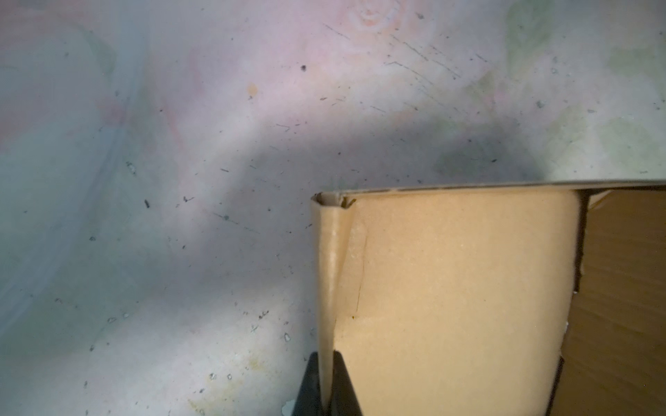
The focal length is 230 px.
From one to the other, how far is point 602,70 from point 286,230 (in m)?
0.211

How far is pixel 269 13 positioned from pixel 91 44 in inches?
4.22

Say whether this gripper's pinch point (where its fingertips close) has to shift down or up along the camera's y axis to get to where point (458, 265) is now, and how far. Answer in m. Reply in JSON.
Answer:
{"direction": "up", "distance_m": 0.032}

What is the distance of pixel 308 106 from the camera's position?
14.2 cm

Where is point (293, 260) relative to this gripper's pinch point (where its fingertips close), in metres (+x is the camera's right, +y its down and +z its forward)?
(-0.018, -0.031, 0.051)

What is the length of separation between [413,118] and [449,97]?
2.4cm

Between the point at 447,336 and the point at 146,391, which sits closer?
the point at 447,336

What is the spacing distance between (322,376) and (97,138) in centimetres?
18.0

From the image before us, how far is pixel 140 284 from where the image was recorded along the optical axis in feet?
0.480

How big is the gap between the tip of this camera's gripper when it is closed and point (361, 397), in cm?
5.7

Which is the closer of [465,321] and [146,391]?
[465,321]

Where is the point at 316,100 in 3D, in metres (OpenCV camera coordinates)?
(-0.005, -0.072, 0.141)

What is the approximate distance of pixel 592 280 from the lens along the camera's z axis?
0.413 feet

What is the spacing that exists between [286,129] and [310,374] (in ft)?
0.399

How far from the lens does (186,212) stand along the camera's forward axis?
5.68 inches

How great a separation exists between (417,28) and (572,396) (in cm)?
22.1

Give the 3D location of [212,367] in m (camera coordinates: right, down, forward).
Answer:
(-0.071, 0.083, 0.149)

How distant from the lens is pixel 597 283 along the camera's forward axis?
0.407 feet

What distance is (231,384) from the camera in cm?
14.9

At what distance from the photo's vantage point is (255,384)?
14.9 centimetres

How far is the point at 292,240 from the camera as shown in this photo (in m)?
0.145

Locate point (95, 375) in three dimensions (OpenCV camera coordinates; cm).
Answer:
(-14.7, 8.8, 14.9)

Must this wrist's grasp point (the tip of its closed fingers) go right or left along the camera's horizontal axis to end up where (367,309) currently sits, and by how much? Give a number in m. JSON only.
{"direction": "right", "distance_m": 0.024}

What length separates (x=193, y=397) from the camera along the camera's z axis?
0.491ft
